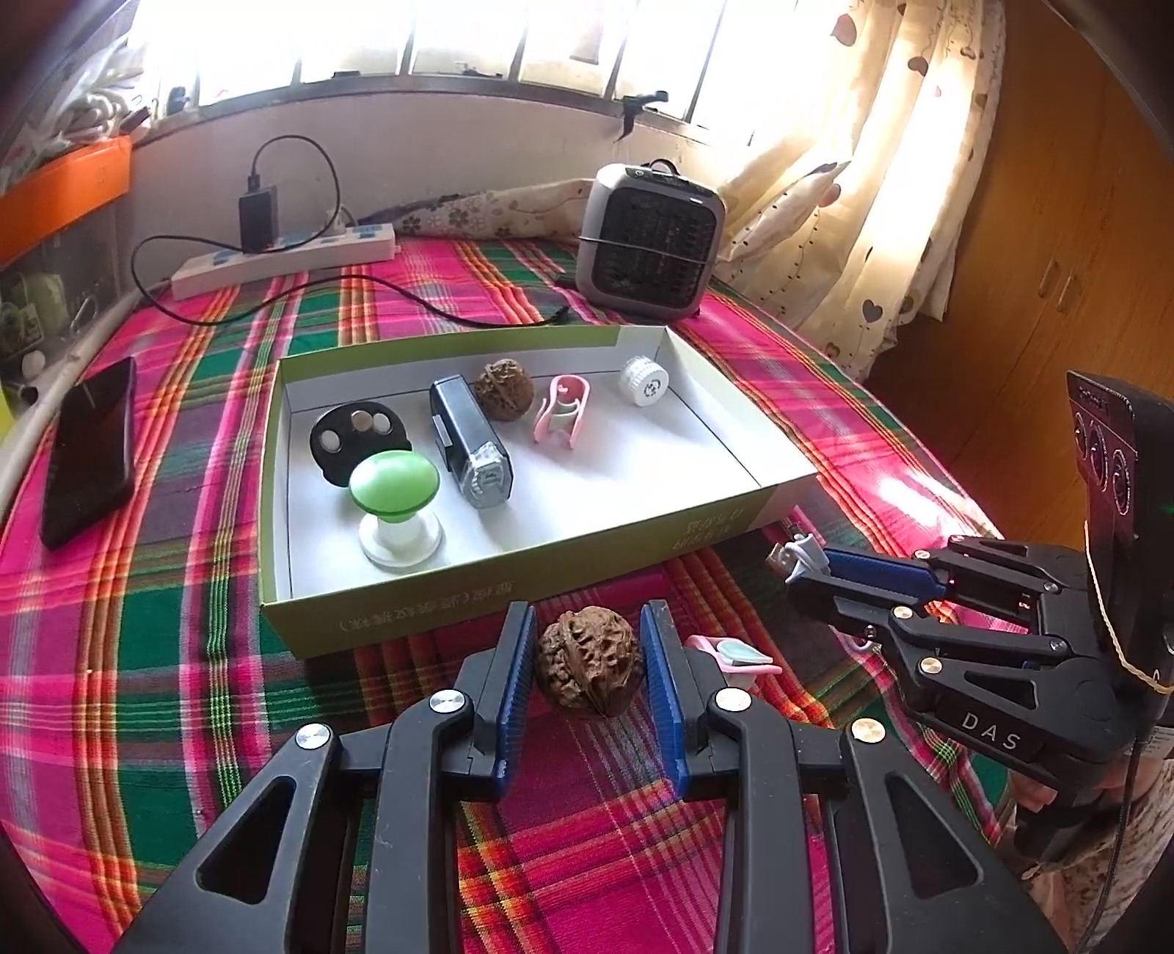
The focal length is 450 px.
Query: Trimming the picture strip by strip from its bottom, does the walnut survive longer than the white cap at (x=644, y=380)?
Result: no
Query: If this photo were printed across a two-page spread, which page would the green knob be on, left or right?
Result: left
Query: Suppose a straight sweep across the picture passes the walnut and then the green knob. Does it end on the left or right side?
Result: left
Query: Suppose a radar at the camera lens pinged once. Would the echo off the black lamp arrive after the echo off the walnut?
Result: yes
